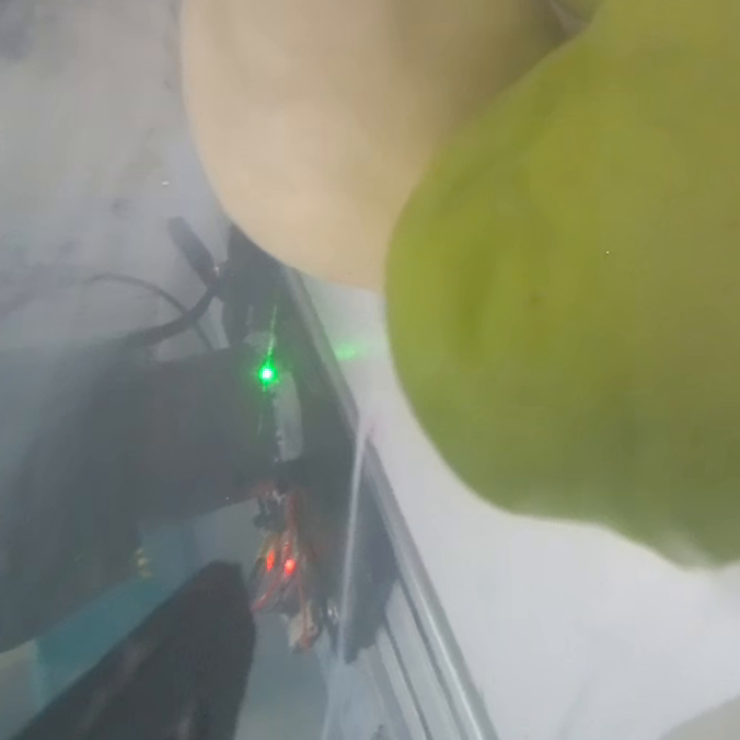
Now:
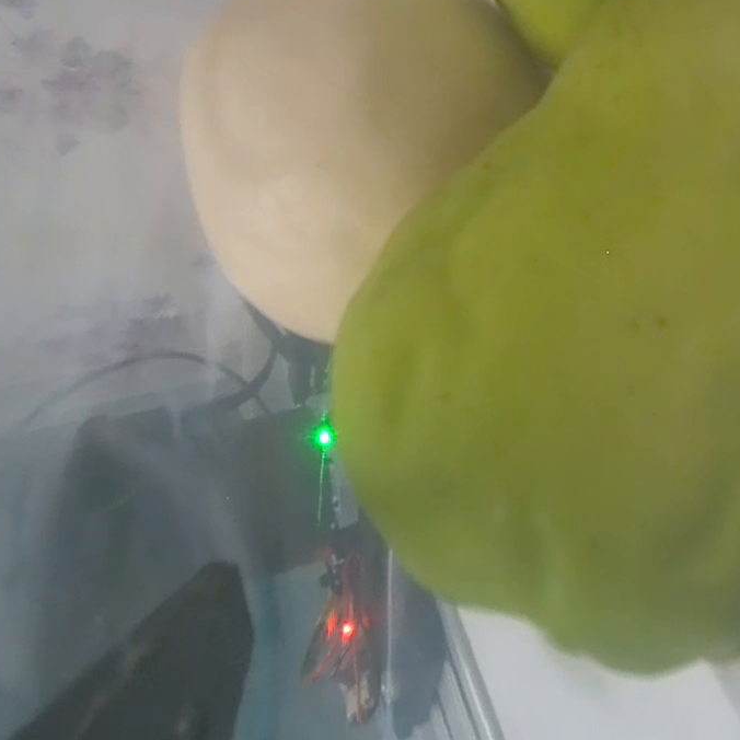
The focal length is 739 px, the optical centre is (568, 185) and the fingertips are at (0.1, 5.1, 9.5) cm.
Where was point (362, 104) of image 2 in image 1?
[386, 30]
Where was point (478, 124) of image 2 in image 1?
[497, 57]
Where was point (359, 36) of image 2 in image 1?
out of view
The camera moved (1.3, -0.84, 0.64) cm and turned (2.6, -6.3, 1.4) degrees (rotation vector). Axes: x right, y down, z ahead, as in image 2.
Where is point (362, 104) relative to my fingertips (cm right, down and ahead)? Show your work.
Match in image 1: (386, 30)
Lens distortion: small
With the camera's turn undone = (386, 30) rotated by (-2.6, 6.3, -1.4) degrees = (468, 71)
Parallax in x = 468 - 362 = 106 px
Pixels from centre = 468 - 568 = -100 px
Depth = (focal length × move right - pixels from centre × move ahead) / parallax = (739 × 1.3 - (-100) × 0.64) / 106 = (960.7 - (-64)) / 106 = 1024.7 / 106 = 9.7 cm
Right of the camera = (x - centre x) × depth / focal length = (362 - 568) × 9.7 / 739 = -2.7 cm
Down from the camera = (y - centre y) × depth / focal length = (104 - 185) × 9.7 / 739 = -1.1 cm
Offset = (right, down, depth) - fingertips = (-2.7, -1.1, 9.7) - (0.1, 5.1, 9.5) = (-2.8, -6.2, 0.2) cm
Between the fingers? no
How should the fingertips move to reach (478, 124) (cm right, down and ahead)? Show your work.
Match in image 1: (497, 57)
Lens distortion: small
With the camera's turn undone = (497, 57) rotated by (-2.6, 6.3, -1.4) degrees = (576, 93)
Parallax in x = 576 - 478 = 98 px
Pixels from centre = 576 - 568 = 8 px
Depth = (focal length × move right - pixels from centre × move ahead) / parallax = (739 × 1.3 - 8 × 0.64) / 98 = (960.7 - 5.12) / 98 = 955.58 / 98 = 9.8 cm
Right of the camera = (x - centre x) × depth / focal length = (478 - 568) × 9.8 / 739 = -1.2 cm
Down from the camera = (y - centre y) × depth / focal length = (124 - 185) × 9.8 / 739 = -0.8 cm
Offset = (right, down, depth) - fingertips = (-1.2, -0.8, 9.8) - (0.1, 5.1, 9.5) = (-1.3, -5.9, 0.3) cm
Between the fingers? no
